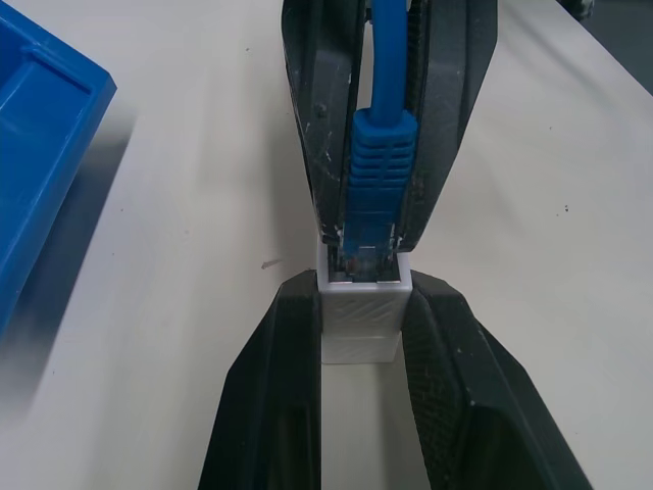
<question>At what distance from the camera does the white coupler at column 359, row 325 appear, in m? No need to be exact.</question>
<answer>0.09 metres</answer>
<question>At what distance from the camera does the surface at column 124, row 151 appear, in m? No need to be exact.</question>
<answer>0.18 metres</answer>
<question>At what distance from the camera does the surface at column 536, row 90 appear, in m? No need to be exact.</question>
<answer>0.20 metres</answer>
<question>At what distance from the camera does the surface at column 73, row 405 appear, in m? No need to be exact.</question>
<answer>0.11 metres</answer>
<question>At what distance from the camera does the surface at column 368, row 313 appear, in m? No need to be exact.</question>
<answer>0.09 metres</answer>
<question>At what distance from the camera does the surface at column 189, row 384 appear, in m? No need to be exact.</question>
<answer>0.11 metres</answer>
